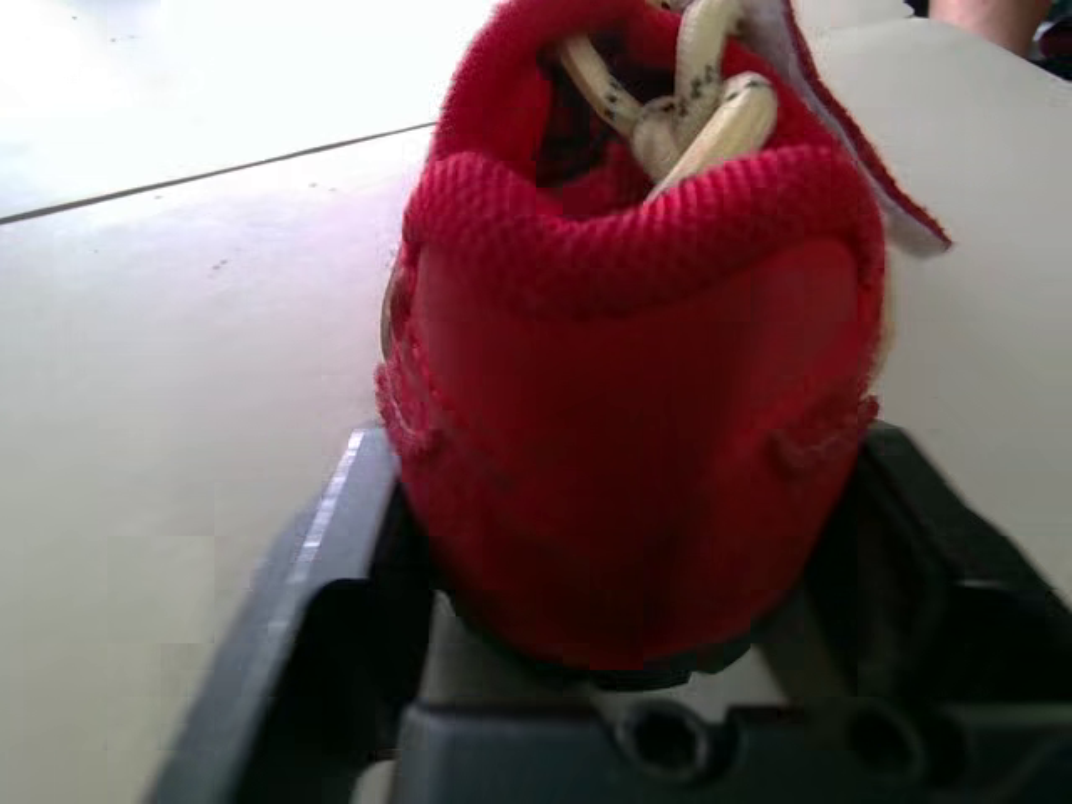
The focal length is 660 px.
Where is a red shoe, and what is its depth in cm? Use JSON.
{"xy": [627, 406], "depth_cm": 5.7}
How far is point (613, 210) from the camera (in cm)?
7.1
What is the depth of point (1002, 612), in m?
0.06
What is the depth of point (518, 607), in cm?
7.0
